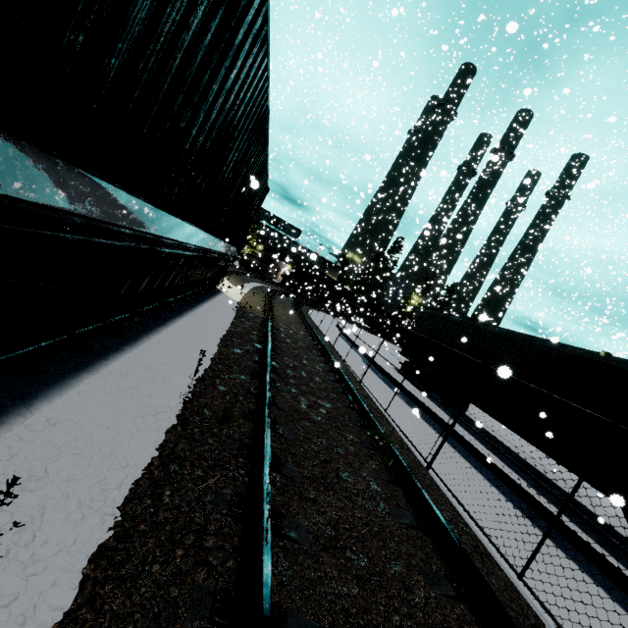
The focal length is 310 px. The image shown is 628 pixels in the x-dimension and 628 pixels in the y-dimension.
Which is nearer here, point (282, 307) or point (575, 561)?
point (575, 561)

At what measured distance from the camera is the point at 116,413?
8.73 feet

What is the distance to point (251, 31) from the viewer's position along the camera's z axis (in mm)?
3166

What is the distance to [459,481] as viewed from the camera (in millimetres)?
6977

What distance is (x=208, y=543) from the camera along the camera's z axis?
197 centimetres

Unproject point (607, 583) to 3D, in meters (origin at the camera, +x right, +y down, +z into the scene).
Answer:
(5.48, 5.02, 5.86)

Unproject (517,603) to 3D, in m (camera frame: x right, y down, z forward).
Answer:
(2.04, 2.91, 3.15)

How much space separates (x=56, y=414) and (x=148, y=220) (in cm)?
167

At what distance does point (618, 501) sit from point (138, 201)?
4.72m

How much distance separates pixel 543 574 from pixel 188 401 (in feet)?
20.0

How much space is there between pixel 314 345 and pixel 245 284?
1162 cm

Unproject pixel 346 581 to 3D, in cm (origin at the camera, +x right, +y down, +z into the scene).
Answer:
(24, 193, 227)

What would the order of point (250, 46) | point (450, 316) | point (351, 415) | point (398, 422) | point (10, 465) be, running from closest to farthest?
point (10, 465) < point (250, 46) < point (351, 415) < point (398, 422) < point (450, 316)

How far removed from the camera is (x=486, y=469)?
9.05m

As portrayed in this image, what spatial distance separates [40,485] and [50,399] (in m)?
0.78

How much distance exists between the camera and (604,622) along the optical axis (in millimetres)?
4480

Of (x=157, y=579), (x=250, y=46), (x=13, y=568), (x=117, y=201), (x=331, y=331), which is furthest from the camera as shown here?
(x=331, y=331)

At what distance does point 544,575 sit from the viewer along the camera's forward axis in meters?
4.90

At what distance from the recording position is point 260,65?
3951 millimetres

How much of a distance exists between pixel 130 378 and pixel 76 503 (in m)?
1.55

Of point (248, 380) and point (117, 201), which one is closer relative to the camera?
point (117, 201)

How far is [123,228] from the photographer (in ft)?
7.38

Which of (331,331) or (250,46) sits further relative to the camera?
(331,331)
